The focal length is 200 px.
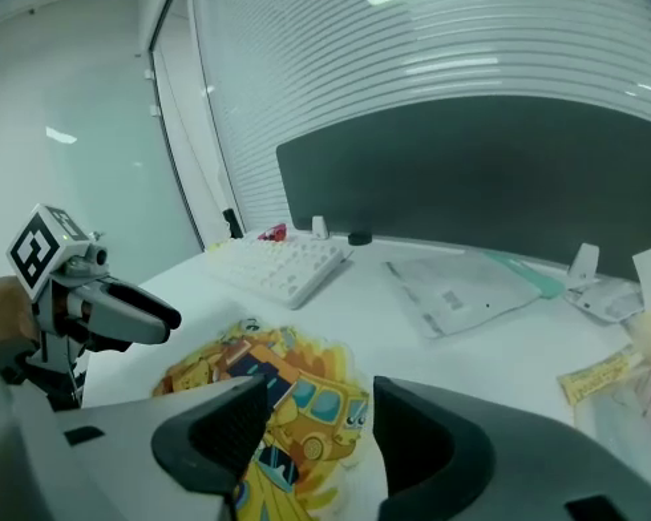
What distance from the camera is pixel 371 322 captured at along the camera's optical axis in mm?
219

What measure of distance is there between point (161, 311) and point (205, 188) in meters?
1.603

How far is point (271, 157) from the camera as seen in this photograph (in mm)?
579

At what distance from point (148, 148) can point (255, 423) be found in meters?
1.854

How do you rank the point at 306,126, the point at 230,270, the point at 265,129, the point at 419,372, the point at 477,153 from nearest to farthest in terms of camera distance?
the point at 419,372 < the point at 477,153 < the point at 230,270 < the point at 306,126 < the point at 265,129

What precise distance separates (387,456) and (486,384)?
11.7 centimetres

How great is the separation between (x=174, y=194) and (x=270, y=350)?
1.653 m

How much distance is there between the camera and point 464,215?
0.301 metres

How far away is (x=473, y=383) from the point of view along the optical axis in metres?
0.127

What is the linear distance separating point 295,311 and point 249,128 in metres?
0.643

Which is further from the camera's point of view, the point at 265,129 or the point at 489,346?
the point at 265,129

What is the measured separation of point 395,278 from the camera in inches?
11.36

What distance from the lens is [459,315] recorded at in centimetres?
19.0

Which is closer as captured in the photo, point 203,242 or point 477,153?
point 477,153

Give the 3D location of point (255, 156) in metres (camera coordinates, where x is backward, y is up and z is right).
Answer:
(-0.621, 0.358, -0.231)

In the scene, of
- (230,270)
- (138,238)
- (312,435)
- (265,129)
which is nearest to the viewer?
(312,435)

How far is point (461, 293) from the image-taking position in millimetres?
217

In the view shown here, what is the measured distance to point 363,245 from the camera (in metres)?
0.437

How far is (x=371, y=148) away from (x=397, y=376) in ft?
1.206

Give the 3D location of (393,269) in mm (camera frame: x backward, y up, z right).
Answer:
(-305, -13, 107)

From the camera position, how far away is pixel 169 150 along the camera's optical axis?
3.882 feet

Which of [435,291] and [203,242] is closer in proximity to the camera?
[435,291]

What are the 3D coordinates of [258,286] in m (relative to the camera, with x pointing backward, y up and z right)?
(-0.295, -0.039, -0.103)
